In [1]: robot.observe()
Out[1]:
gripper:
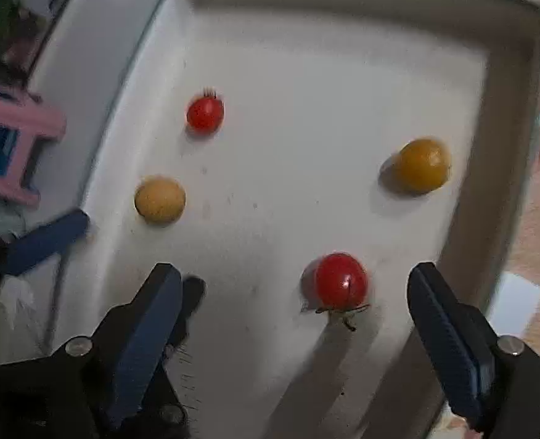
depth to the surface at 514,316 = 13.4 centimetres
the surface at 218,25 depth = 21.1 centimetres
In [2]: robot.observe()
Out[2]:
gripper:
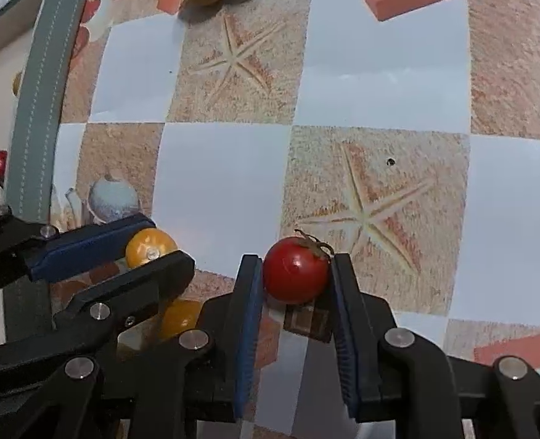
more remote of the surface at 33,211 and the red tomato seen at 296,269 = the surface at 33,211
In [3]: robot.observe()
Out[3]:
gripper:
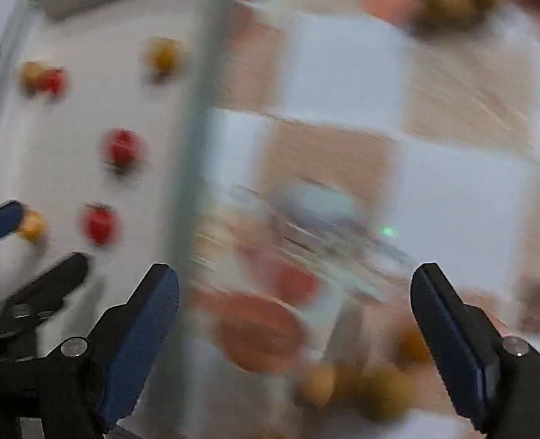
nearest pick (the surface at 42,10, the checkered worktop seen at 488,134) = the checkered worktop seen at 488,134
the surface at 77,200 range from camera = 22.4 centimetres
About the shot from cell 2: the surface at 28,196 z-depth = 19.5 centimetres
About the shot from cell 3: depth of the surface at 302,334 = 17.0 centimetres
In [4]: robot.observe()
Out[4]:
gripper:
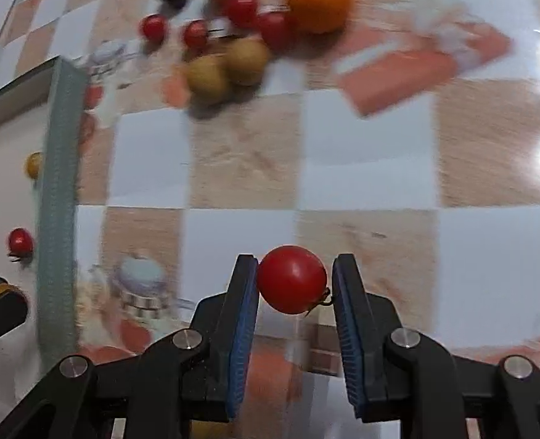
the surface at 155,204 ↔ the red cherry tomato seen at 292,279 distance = 12.7 centimetres
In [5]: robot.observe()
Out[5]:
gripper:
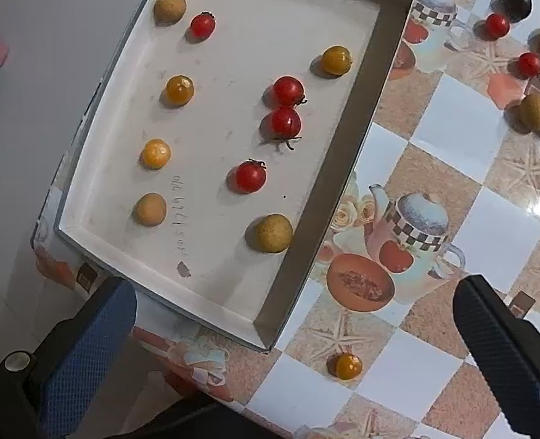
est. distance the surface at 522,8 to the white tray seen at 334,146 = 19.7 centimetres
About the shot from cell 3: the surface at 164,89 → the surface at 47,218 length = 12.7 centimetres
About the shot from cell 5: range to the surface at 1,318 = 111.0 centimetres
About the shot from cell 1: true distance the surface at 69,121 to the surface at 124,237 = 121.1 centimetres
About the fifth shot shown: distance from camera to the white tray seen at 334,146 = 27.2 centimetres
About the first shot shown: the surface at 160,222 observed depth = 19.9 centimetres
